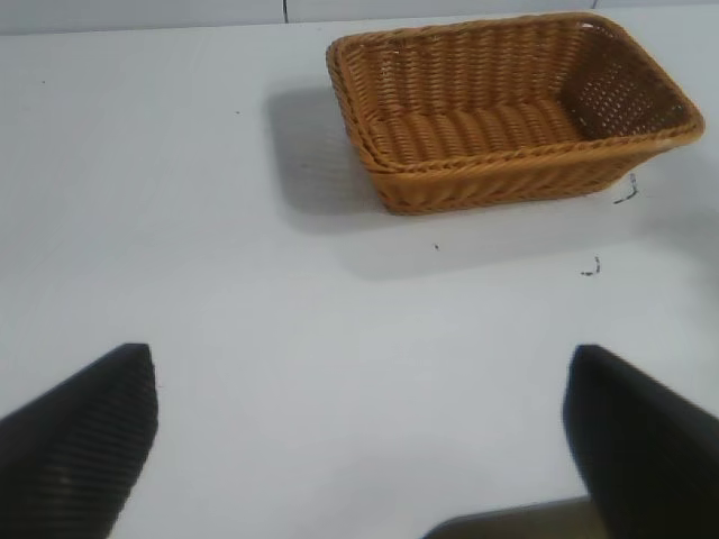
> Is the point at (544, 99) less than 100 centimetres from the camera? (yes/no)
yes
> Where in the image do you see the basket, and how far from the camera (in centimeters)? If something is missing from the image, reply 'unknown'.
(506, 181), 42.3 centimetres
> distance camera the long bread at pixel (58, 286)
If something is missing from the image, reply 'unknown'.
unknown
